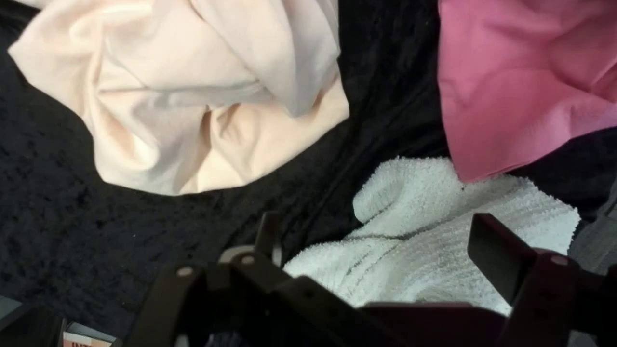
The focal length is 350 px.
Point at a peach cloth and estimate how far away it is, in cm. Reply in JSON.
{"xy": [198, 80], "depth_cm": 16.4}
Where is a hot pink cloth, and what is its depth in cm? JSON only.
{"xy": [528, 73], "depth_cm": 21.4}
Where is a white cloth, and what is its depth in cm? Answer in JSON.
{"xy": [399, 261], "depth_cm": 26.0}
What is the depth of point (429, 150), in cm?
25.0
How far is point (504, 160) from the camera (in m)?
0.221
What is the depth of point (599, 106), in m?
0.191
